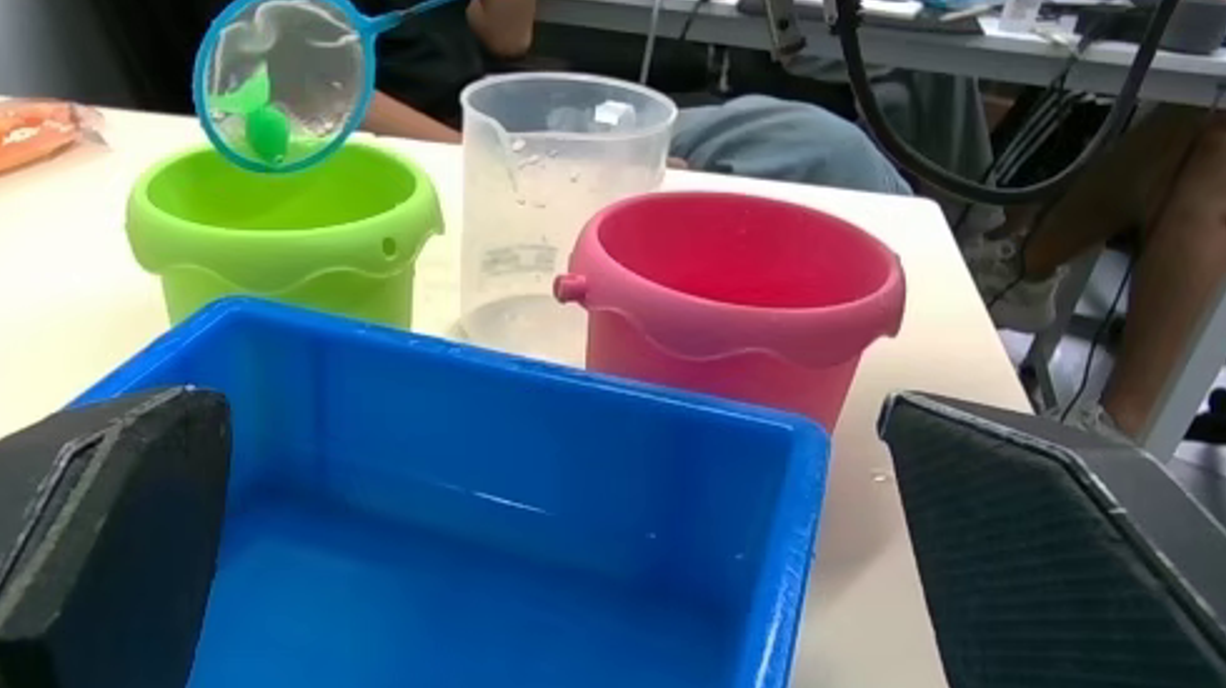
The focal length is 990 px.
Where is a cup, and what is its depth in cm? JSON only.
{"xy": [559, 146], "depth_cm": 40.5}
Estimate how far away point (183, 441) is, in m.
0.082
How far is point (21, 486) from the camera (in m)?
0.068
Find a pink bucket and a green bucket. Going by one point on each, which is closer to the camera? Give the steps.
Pink bucket: pixel (686, 316), depth ≈ 31.9 cm
Green bucket: pixel (324, 236), depth ≈ 35.4 cm
Comparison: 31.9 < 35.4
Answer: pink bucket
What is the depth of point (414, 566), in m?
0.316
